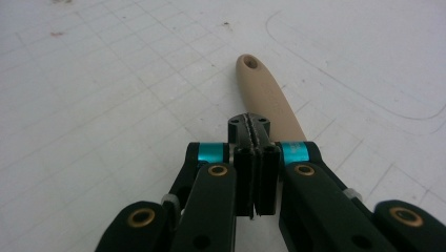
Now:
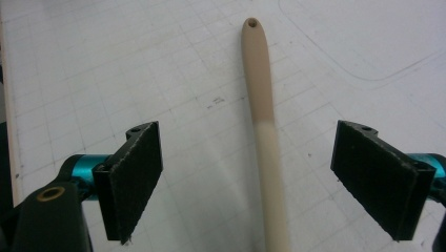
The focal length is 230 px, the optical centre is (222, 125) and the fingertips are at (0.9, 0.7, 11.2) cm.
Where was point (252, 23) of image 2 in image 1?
[250, 62]
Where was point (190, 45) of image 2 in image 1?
[162, 106]
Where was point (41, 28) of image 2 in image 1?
out of view
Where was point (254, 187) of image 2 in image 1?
out of view
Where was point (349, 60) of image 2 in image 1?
[385, 95]
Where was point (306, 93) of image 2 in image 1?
[356, 156]
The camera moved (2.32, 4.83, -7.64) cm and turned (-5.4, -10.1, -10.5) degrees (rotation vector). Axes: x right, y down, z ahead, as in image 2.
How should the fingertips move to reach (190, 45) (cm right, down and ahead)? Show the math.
In image 1: (162, 106)
Lens distortion: small
With the camera's turn undone = (162, 106) rotated by (5.4, 10.1, 10.5) degrees = (209, 78)
Shift in y = 78 − 45 = 33 px
Pixels from centre = 78 − 125 = -47 px
Depth = (focal length × move down − pixels from centre × move ahead) / shift = (230 × 4.83 − (-47) × (-7.64)) / 33 = (1110.9 − 359.08) / 33 = 751.82 / 33 = 22.8 cm
Right of the camera = (x − centre x) × depth / focal length = (190 − 222) × 22.8 / 230 = -3.2 cm
Down from the camera = (y − centre y) × depth / focal length = (45 − 125) × 22.8 / 230 = -7.9 cm
From the fingertips = (right, down, depth) − fingertips = (-3.2, -7.9, 22.8) − (0.9, 0.7, 11.2) = (-4.1, -8.6, 11.6) cm
Would the fingertips close on that exact spot? no
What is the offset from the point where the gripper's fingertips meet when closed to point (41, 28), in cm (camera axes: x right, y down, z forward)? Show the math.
In image 1: out of view, so can't triangulate
Depth ≈ 24.6 cm
Right of the camera ≈ -19.7 cm
Down from the camera ≈ -10.5 cm
From the fingertips = (right, down, depth) − fingertips = (-19.7, -10.5, 24.6) − (0.9, 0.7, 11.2) = (-20.6, -11.2, 13.4) cm
Would the fingertips close on that exact spot? no
